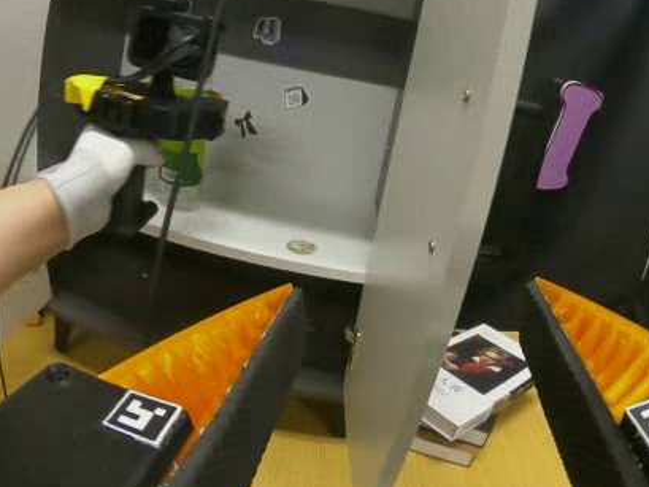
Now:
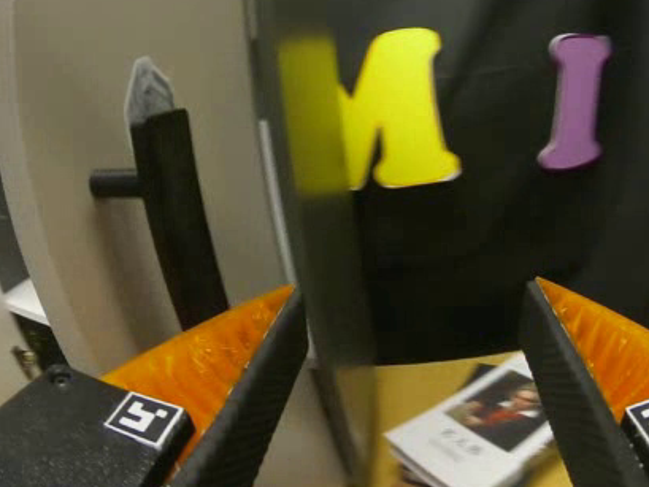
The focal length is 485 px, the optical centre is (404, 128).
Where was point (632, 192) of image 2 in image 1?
[585, 224]
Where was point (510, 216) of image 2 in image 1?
hidden
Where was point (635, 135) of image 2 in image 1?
[598, 178]
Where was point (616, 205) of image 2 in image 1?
[569, 231]
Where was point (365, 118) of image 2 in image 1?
hidden
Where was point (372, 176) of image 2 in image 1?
hidden
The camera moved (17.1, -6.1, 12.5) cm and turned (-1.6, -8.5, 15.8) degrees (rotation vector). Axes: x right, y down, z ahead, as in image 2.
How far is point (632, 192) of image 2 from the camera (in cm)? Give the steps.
Match in image 1: (585, 224)
Lens distortion: too large to triangulate
Depth by eye ≈ 83.9 cm
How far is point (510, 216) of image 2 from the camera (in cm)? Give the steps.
Match in image 1: hidden, so can't triangulate
Depth by eye ≈ 84.6 cm
